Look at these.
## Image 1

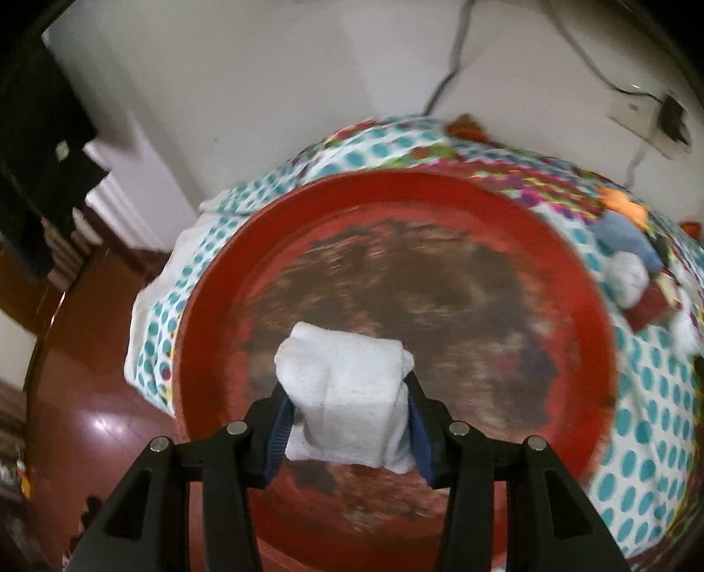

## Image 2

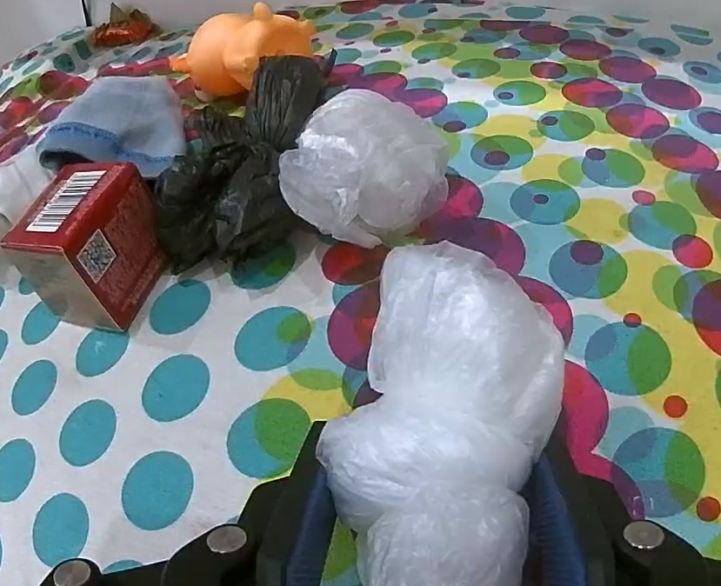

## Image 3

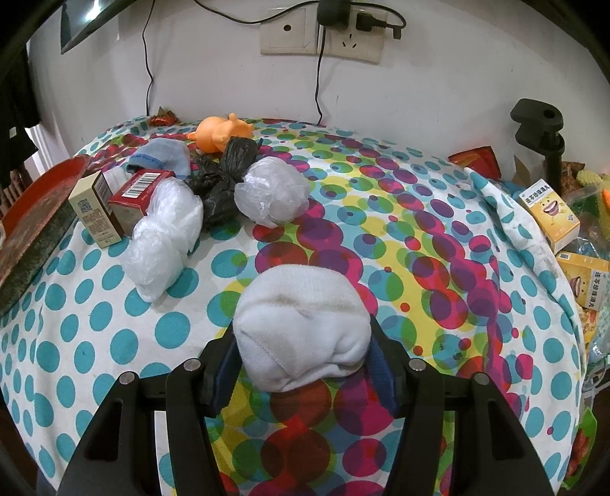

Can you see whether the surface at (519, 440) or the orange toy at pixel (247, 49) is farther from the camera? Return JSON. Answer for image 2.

{"estimate": "orange toy at pixel (247, 49)"}

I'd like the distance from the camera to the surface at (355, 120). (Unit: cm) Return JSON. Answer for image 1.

{"estimate_cm": 37.6}

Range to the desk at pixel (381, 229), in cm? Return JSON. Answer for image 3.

{"estimate_cm": 17.9}

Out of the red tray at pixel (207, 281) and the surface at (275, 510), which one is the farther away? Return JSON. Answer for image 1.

{"estimate": "red tray at pixel (207, 281)"}

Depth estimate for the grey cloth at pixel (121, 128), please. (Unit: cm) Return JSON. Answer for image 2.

{"estimate_cm": 21.2}

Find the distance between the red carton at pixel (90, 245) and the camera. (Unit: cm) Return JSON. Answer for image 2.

{"estimate_cm": 16.0}

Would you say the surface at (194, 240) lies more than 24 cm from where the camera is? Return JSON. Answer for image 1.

{"estimate": true}

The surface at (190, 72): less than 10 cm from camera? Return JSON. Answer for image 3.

{"estimate": false}

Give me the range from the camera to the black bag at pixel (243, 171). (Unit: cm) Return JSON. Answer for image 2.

{"estimate_cm": 17.5}

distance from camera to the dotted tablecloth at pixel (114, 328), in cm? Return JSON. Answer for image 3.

{"estimate_cm": 11.4}

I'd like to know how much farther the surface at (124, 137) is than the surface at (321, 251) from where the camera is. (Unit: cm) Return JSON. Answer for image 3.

{"estimate_cm": 13.9}

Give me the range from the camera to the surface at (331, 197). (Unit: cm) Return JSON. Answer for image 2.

{"estimate_cm": 15.8}

